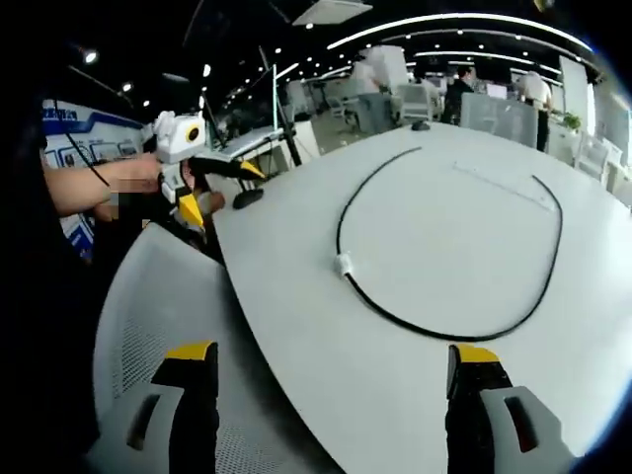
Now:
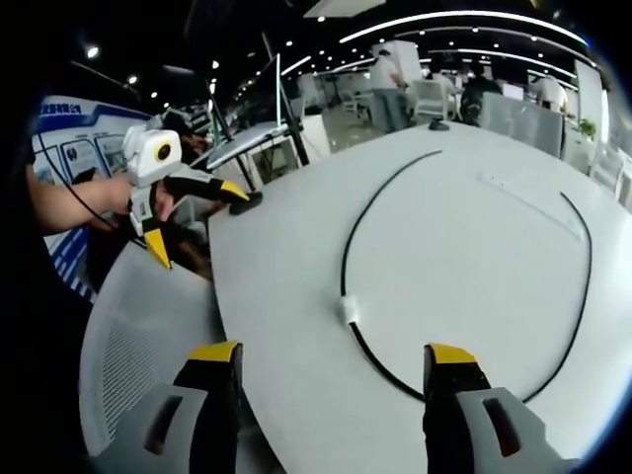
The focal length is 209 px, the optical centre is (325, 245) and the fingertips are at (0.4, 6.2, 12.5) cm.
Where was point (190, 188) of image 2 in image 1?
[213, 166]
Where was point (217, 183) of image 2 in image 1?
[237, 163]
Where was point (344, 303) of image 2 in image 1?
[339, 259]
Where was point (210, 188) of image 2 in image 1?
[231, 167]
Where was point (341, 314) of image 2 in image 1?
[338, 268]
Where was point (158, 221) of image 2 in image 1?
[189, 190]
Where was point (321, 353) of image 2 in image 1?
[323, 299]
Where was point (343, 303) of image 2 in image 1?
[338, 259]
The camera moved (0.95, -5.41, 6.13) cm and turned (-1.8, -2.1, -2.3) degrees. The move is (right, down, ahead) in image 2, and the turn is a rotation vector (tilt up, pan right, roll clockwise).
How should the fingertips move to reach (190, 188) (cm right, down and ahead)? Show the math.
Match in image 1: (213, 166)
Lens distortion: too large to triangulate
Depth ≈ 24.2 cm
Right of the camera ≈ -19.1 cm
Down from the camera ≈ -8.2 cm
Offset = (right, down, depth) - fingertips = (-19.1, -8.2, 24.2) - (0.4, 6.2, 12.5) = (-19.5, -14.4, 11.7) cm
Between the fingers? no
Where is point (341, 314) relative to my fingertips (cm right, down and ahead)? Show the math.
Match in image 1: (338, 268)
Lens distortion: small
Corrected for the turn = (338, 268) rotated by (1.8, 2.1, 2.3) degrees = (345, 262)
Shift in y = 262 - 314 = -52 px
Pixels from centre = 262 - 245 = 17 px
Depth = (focal length · move down - pixels from centre · move ahead) / shift = (209 · (-5.41) - 17 · 6.13) / (-52) = (-1130.69 - 104.21) / (-52) = -1234.9 / (-52) = 23.7 cm
Right of the camera ≈ 1.9 cm
Down from the camera ≈ 8.1 cm
Offset = (right, down, depth) - fingertips = (1.9, 8.1, 23.7) - (0.4, 6.2, 12.5) = (1.5, 1.9, 11.2) cm
Between the fingers? no
